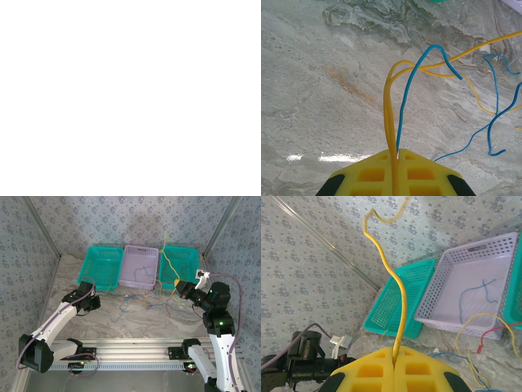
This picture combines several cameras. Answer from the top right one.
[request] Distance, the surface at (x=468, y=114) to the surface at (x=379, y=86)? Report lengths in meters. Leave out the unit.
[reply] 0.145
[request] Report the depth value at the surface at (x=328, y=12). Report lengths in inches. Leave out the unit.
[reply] 6.8
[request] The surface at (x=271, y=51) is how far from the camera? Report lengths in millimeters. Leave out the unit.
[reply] 161
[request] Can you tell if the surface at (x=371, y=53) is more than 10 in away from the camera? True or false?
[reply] False
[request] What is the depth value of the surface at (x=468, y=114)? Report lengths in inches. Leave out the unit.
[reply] 9.6
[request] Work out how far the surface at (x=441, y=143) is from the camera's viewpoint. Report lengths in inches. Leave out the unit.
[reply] 9.2
